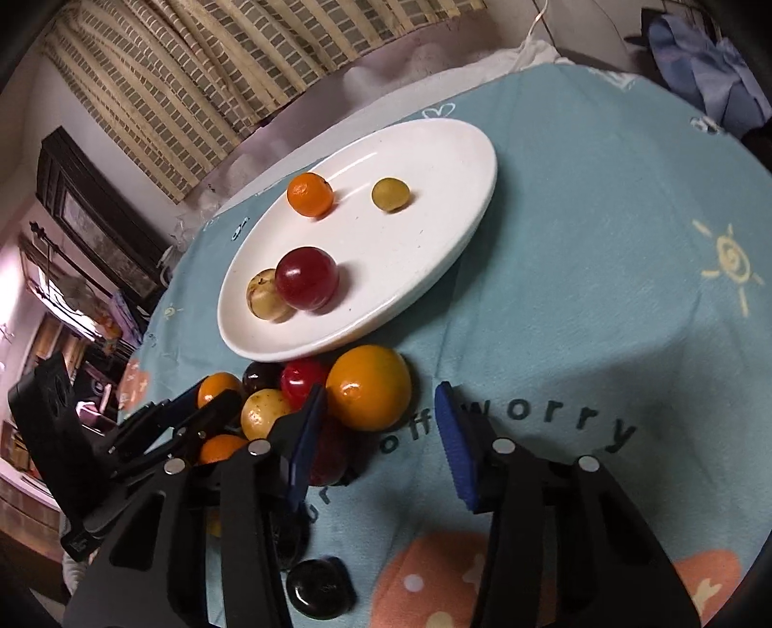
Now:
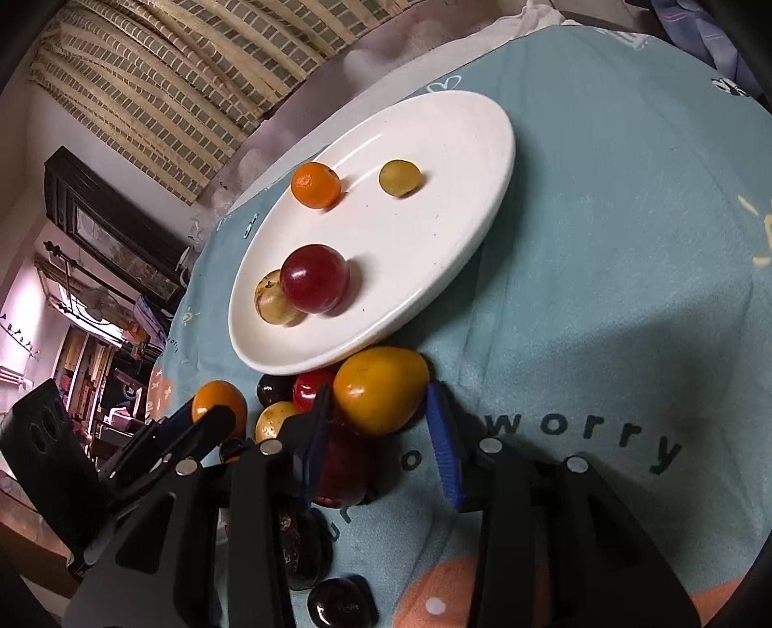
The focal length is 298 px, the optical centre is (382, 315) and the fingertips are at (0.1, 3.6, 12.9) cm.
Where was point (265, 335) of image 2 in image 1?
[255, 327]
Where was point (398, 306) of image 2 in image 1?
[380, 306]
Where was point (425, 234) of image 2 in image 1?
[410, 246]
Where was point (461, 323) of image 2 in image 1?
[437, 324]
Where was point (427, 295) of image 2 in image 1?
[407, 299]
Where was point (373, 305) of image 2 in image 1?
[358, 305]
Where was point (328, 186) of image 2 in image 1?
[322, 196]
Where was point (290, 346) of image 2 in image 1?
[278, 338]
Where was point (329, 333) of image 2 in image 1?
[315, 328]
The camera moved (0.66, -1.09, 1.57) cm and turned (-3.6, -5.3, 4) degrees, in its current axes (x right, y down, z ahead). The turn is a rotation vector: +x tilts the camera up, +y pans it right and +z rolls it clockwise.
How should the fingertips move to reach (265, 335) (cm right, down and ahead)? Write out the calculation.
In image 1: (255, 327)
Lens distortion: too large to triangulate
Estimated depth ≈ 20.6 cm
Right of the camera ≈ -8.5 cm
Down from the camera ≈ 1.5 cm
From the fingertips = (right, down, depth) - fingertips = (-8.5, 1.5, 20.6) - (0.1, 3.6, 12.9) = (-8.6, -2.1, 7.7) cm
Is that point where the fingertips would close? no
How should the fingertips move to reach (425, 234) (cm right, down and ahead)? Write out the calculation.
In image 1: (410, 246)
Lens distortion: too large to triangulate
Estimated depth ≈ 16.4 cm
Right of the camera ≈ 2.5 cm
Down from the camera ≈ -4.6 cm
From the fingertips = (right, down, depth) - fingertips = (2.5, -4.6, 16.4) - (0.1, 3.6, 12.9) = (2.4, -8.2, 3.5) cm
Is that point where the fingertips would close? no
